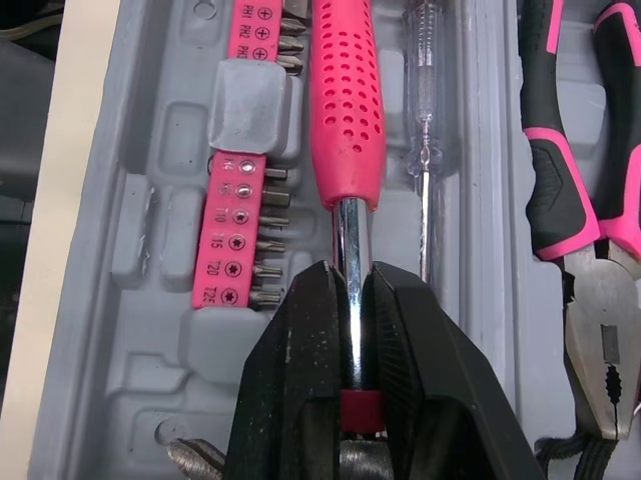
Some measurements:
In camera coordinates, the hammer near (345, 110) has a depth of 4.1 in.
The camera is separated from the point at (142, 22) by 4.8 in.
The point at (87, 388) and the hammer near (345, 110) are 3.9 in apart.
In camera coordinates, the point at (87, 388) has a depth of 4.0 in.
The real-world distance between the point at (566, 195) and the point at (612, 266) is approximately 1.1 in.
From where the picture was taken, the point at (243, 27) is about 4.9 in away.
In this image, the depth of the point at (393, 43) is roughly 5.4 in.
